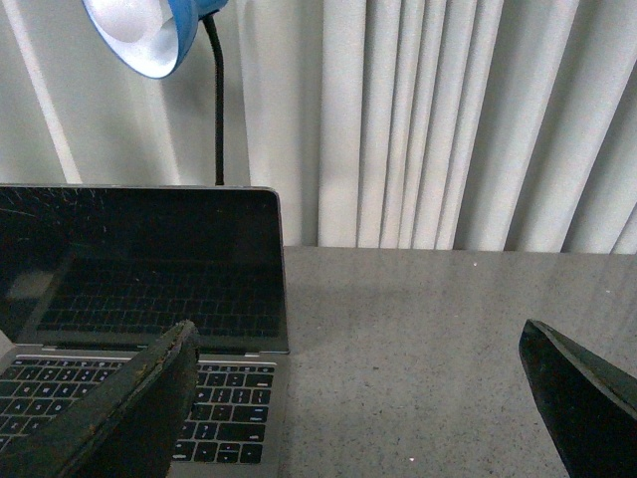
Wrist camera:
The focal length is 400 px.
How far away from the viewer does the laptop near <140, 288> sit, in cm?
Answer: 37.6 cm
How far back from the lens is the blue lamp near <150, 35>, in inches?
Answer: 13.9 in
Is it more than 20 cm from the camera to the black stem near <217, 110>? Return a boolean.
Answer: True
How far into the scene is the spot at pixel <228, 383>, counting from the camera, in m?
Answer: 0.393 m
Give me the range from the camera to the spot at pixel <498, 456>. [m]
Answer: 0.335 m
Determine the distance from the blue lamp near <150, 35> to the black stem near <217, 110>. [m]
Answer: 0.114 m
